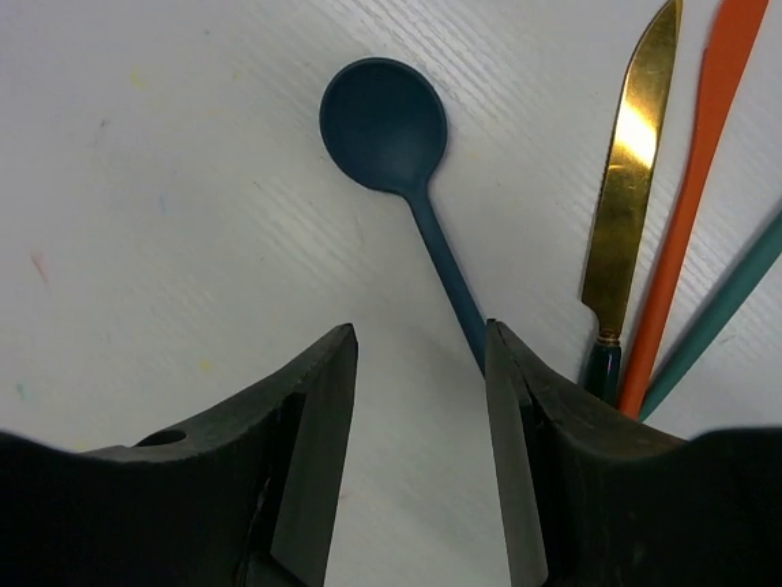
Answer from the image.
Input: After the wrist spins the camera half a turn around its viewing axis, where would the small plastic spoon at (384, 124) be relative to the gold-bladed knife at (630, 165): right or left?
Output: Right.
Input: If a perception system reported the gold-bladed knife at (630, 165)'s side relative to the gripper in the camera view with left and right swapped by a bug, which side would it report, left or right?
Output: Left.
